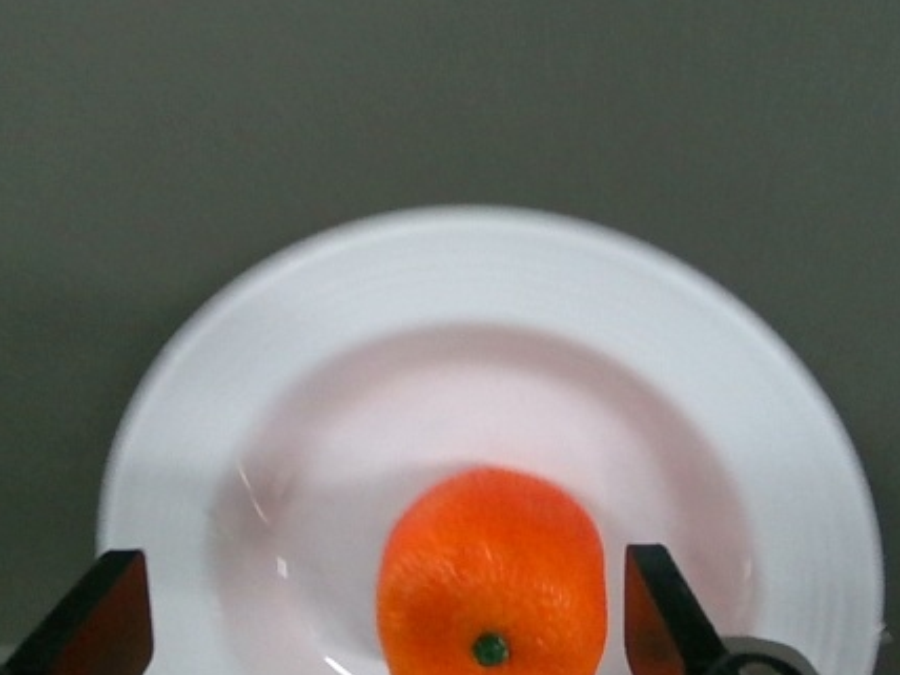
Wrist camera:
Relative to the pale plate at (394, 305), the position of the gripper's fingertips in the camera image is lower.
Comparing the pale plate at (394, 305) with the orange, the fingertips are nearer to the orange.
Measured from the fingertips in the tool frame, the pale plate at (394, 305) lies 0.4 cm left, 5.1 cm up and 8.3 cm forward.
